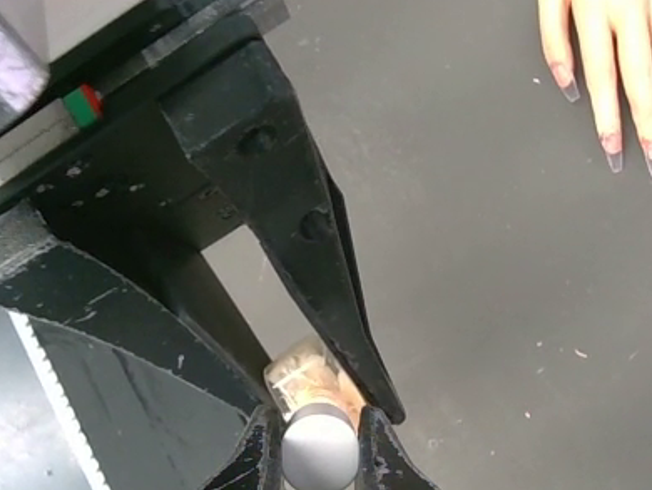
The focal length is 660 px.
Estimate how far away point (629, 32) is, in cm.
37.4
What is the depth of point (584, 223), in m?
0.404
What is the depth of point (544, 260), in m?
0.409
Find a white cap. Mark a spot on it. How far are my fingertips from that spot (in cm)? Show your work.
Where the fingertips would meet: pixel (327, 420), depth ≈ 14.9 cm
White cap: pixel (320, 447), depth ≈ 12.1 cm
Ahead = object depth − fingertip depth = 12.1 − 14.9 = -2.8 cm
Right of the fingertips ≈ -0.1 cm
Down from the fingertips ≈ 0.1 cm
Straight-line distance = √(ahead² + right² + down²) = √((-2.8)² + (-0.1)² + 0.1²) = 2.8 cm
